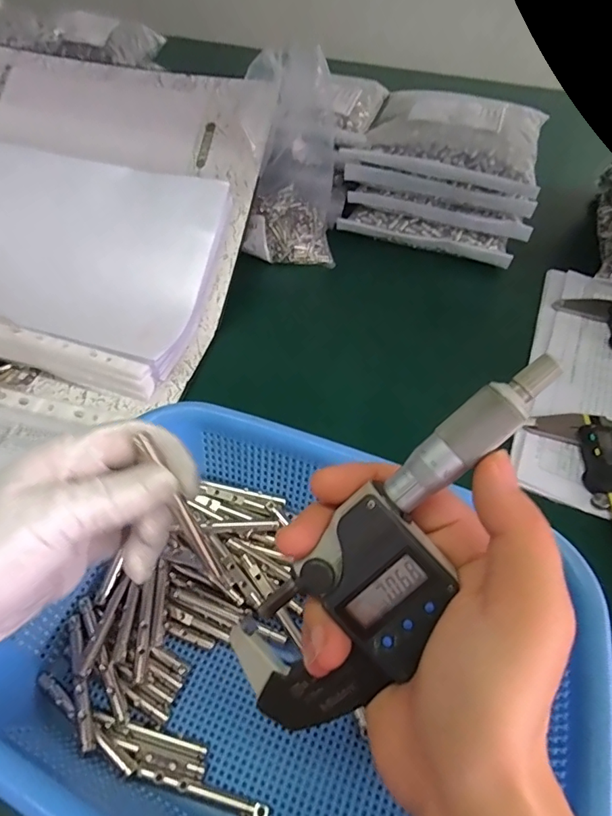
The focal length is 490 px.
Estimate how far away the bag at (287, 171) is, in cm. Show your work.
Endpoints: (288, 50), (287, 263)
True size ~ 23.5 cm
Apparent size = sqrt((288 - 287)**2 + (263 - 50)**2) = 213 px
Depth = focal length * true size / apparent size = 490 * 23.5 / 213 = 54.1 cm
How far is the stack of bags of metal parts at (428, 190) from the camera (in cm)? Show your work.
Endpoints: (336, 178), (536, 178)
True size ~ 23.0 cm
Apparent size = 536 - 336 = 200 px
Depth = focal length * true size / apparent size = 490 * 23.0 / 200 = 56.4 cm
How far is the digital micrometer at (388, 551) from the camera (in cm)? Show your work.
Endpoints: (560, 368), (261, 713)
True size ~ 15.9 cm
Apparent size = sqrt((560 - 261)**2 + (713 - 368)**2) = 457 px
Depth = focal length * true size / apparent size = 490 * 15.9 / 457 = 17.0 cm
